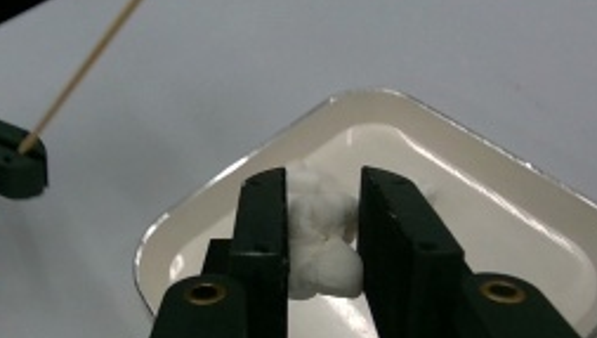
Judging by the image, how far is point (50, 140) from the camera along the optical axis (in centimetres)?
31.8

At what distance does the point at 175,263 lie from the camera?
229 millimetres

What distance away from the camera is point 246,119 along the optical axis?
0.29 m

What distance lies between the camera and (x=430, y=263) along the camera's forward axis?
72 mm

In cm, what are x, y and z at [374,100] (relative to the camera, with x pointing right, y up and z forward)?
(3.7, 3.3, 25.3)

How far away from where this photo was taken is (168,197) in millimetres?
261

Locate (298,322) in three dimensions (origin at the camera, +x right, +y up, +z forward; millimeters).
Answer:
(0, -59, 198)

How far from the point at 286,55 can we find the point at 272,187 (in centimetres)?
23.7

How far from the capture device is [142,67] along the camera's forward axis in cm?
35.0

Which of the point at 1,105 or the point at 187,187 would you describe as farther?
the point at 1,105

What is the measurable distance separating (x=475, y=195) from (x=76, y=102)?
0.26 metres

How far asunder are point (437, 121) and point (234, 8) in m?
0.20

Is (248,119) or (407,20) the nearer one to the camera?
(248,119)

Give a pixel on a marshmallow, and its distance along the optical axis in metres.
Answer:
(317,242), 0.096 metres

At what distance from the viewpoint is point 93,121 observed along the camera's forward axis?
321 mm

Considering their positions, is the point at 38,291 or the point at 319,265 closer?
the point at 319,265

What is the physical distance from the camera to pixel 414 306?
0.244ft
